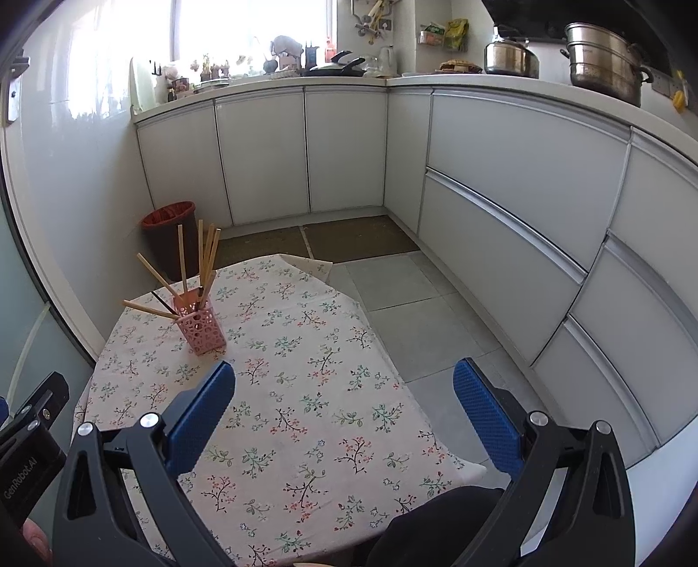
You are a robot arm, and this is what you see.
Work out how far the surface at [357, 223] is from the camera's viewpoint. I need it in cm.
Approx. 142.9 centimetres.

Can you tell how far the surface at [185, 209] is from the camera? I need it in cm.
Approx. 103.8 centimetres.

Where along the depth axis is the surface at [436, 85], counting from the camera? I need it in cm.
Approx. 70.5 centimetres.

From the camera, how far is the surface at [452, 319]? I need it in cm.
Approx. 89.4 centimetres.

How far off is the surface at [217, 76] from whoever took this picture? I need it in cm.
Approx. 112.6 centimetres.

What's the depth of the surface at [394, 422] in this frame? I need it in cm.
Approx. 36.2 centimetres.

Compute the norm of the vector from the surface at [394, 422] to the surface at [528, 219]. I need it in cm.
Approx. 57.0 centimetres.

